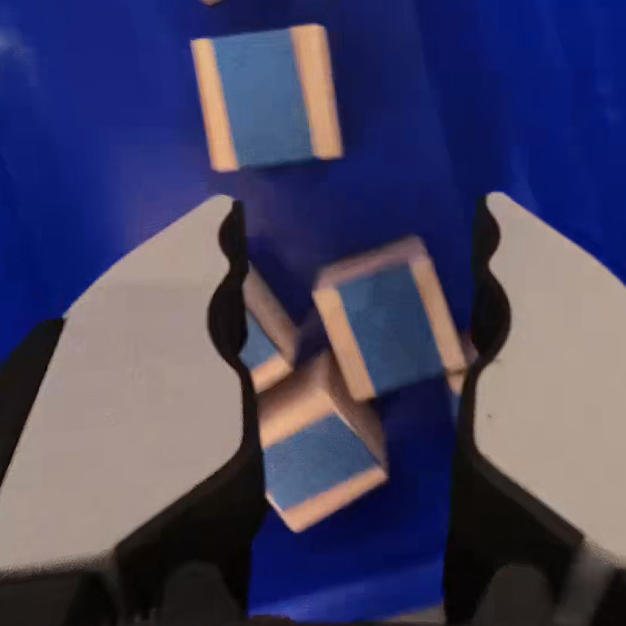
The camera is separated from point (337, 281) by 20.0 cm.
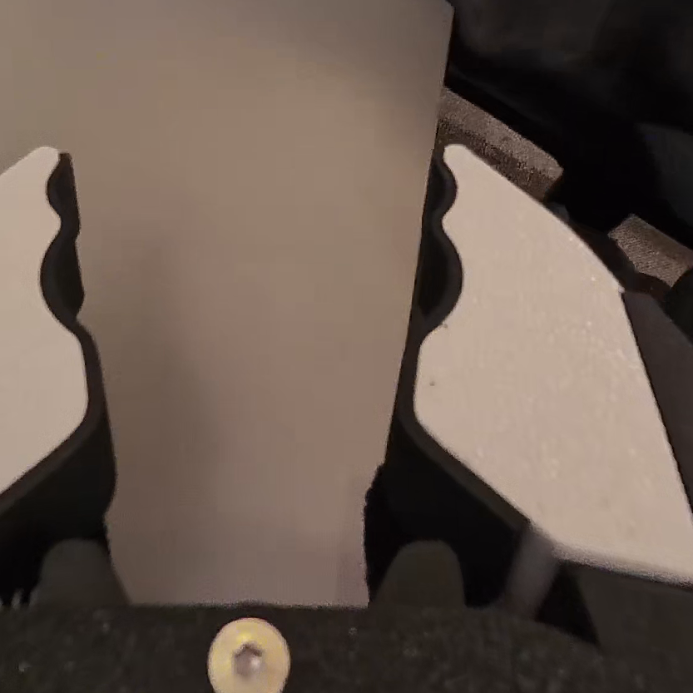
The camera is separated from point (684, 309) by 34.7 cm.
